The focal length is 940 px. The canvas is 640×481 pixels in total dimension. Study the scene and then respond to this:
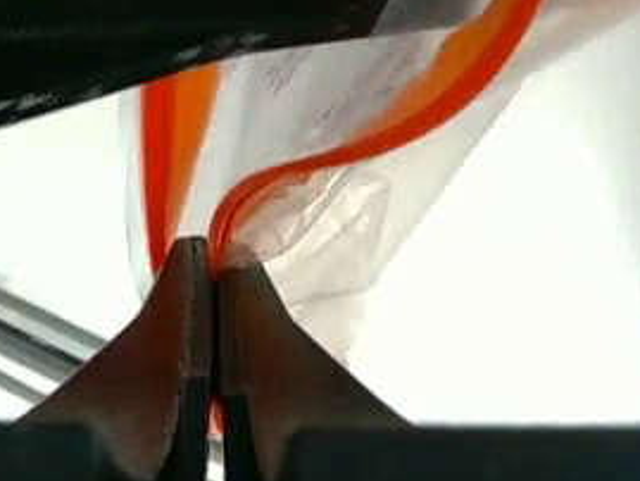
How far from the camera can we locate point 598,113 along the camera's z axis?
1.288 feet

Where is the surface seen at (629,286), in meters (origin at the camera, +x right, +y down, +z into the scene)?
(0.127, 0.018, 0.403)

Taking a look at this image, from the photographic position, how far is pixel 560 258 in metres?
0.41

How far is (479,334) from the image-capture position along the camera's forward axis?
0.43 m

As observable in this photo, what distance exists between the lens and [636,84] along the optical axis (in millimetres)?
386

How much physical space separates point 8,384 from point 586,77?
0.34 metres

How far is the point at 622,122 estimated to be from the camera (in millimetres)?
391

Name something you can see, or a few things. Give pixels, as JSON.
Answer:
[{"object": "zipper", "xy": [503, 22]}]

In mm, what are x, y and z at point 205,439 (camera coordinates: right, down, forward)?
(-10, 17, 82)

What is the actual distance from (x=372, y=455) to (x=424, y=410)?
415mm

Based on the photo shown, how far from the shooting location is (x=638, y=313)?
1.323 ft

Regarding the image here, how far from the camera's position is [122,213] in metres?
0.47

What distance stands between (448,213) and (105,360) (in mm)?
335

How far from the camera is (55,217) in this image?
489 mm
